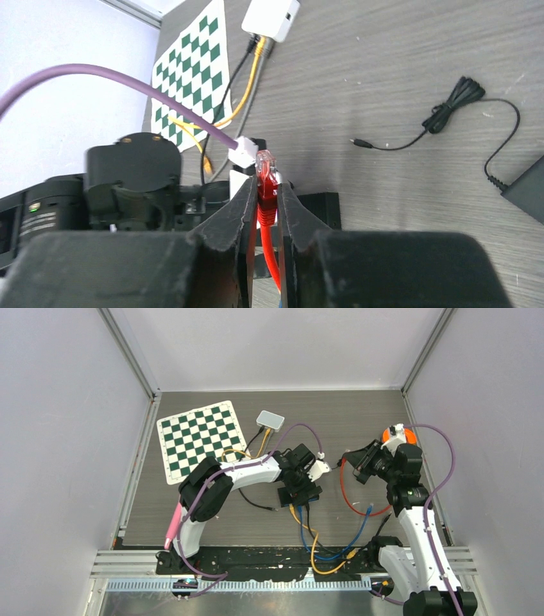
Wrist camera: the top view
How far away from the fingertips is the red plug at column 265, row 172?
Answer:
1.5cm
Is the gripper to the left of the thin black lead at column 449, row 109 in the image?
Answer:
yep
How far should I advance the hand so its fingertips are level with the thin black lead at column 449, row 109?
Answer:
12.9cm
